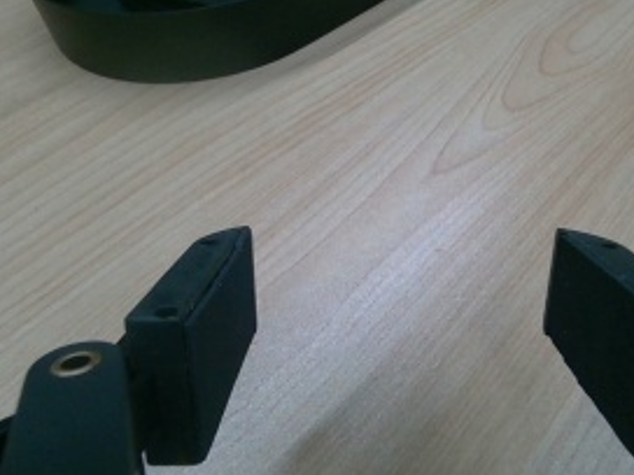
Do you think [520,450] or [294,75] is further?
[294,75]

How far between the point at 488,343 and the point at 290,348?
5.3 centimetres

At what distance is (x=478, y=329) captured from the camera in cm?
13.4

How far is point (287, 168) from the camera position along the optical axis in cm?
18.0

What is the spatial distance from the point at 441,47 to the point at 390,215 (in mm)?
102

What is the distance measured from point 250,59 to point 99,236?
0.100 m

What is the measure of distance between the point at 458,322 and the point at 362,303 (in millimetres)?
27

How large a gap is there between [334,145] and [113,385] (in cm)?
13.7

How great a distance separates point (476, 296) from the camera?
0.459 ft

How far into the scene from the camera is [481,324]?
134 mm

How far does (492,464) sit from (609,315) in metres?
0.054

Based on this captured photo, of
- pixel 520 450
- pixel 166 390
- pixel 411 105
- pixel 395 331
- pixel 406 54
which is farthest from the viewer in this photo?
pixel 406 54

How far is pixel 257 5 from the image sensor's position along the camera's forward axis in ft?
0.669

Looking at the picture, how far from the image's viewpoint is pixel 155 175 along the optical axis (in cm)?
18.4

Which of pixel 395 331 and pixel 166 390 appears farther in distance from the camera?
pixel 395 331

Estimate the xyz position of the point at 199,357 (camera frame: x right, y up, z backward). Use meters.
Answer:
(-0.016, -0.017, -0.073)

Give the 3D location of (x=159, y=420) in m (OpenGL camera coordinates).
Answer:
(-0.022, -0.026, -0.073)

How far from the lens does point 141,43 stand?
206 mm

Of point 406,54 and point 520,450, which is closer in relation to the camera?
point 520,450

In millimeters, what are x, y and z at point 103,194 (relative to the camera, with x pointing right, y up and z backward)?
(-73, 15, -181)

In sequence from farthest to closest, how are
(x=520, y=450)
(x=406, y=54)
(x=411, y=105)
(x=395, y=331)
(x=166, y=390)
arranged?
(x=406, y=54) > (x=411, y=105) > (x=395, y=331) > (x=520, y=450) > (x=166, y=390)

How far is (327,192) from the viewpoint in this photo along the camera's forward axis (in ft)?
0.563

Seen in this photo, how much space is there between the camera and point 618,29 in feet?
0.714
